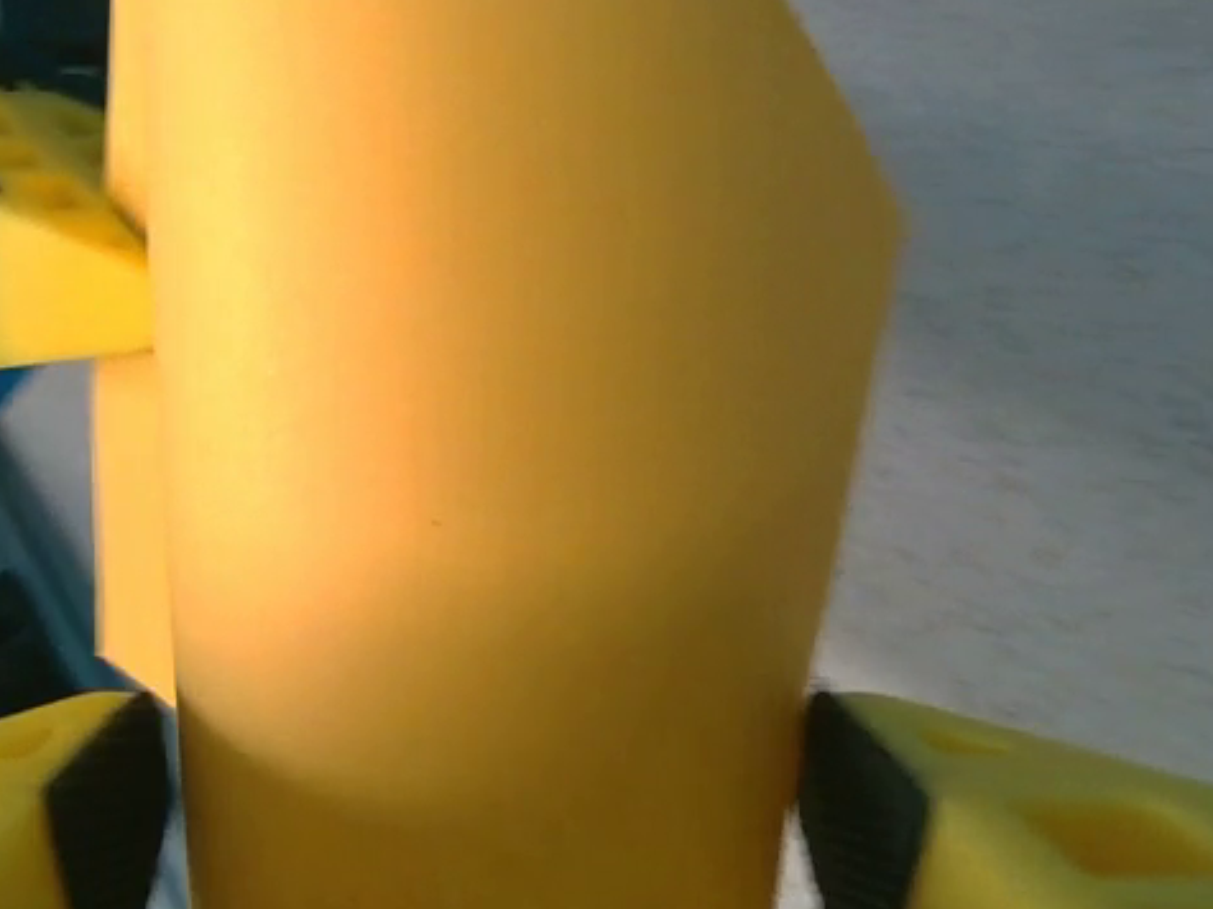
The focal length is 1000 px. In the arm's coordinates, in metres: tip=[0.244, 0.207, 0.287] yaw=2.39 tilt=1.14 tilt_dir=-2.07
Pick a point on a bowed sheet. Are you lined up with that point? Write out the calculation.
Bowed sheet: pixel (463, 386)
Going straight down, the gripper lands at: (480, 741)
Error right in the picture ≈ 0.016 m
Error up in the picture ≈ 0.015 m
Picture right, in the arm's axes = (cos(yaw), sin(yaw)) = (cos(2.39), sin(2.39)) = (-0.731, 0.683)
Picture up, in the arm's axes = (-sin(yaw), cos(yaw)) = (-0.683, -0.731)
Move = error right · picture right + error up · picture up = 0.016 · (-0.731, 0.683) + 0.015 · (-0.683, -0.731) = (-0.022, 0.000) m
Goal = tip + move = (0.244, 0.207) + (-0.022, 0.000) = (0.222, 0.207) m
Length of the move = √((-0.022)² + 0.000²) = 0.022 m
Lined up (within 0.02 m)? 0.022 ≥ 0.02, so no
